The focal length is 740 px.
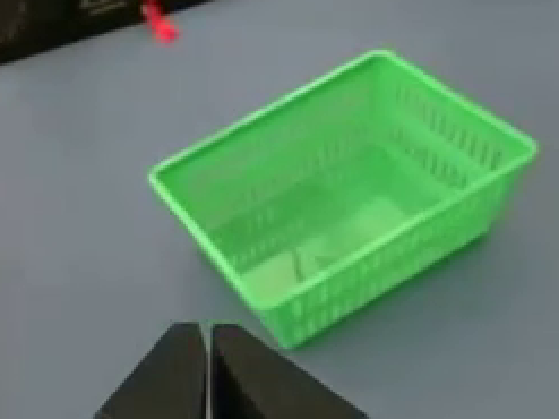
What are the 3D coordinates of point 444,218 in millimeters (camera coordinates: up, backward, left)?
(-4, -350, -72)

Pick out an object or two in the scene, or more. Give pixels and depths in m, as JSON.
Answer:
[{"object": "loose green basket", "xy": [342, 195], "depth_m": 0.424}]

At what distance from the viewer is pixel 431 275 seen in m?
0.381

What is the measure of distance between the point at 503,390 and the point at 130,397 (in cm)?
28.9

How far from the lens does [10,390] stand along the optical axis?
0.355 metres

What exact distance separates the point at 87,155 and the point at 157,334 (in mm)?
155

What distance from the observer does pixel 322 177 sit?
434mm

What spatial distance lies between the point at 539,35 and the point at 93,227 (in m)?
0.303

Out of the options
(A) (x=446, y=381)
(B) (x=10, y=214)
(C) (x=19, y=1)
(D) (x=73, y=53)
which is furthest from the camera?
(D) (x=73, y=53)

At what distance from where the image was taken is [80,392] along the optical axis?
13.81 inches

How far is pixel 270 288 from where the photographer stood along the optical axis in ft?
1.257

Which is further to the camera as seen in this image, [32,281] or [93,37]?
[93,37]

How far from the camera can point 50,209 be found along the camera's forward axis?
0.441 meters

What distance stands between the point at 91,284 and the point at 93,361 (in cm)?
5.1

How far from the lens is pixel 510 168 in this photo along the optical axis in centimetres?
35.3

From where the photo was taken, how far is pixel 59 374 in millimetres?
359

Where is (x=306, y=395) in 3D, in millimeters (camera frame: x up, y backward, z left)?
(-20, -82, -3)

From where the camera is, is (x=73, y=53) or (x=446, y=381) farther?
(x=73, y=53)
